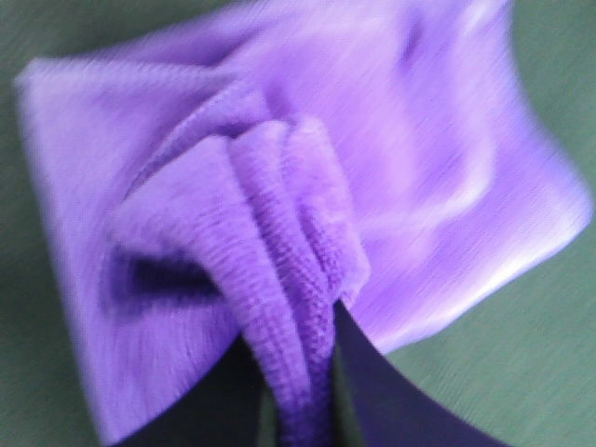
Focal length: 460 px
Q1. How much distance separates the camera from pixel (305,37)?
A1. 17.6cm

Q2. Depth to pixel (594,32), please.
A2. 22.3cm

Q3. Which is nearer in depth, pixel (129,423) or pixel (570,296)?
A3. pixel (129,423)

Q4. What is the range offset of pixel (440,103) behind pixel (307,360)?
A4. 11.3cm

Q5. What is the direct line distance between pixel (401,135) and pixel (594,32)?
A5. 12.0cm

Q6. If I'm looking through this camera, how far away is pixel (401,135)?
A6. 18.8cm

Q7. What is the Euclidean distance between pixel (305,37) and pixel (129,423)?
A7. 15.2cm

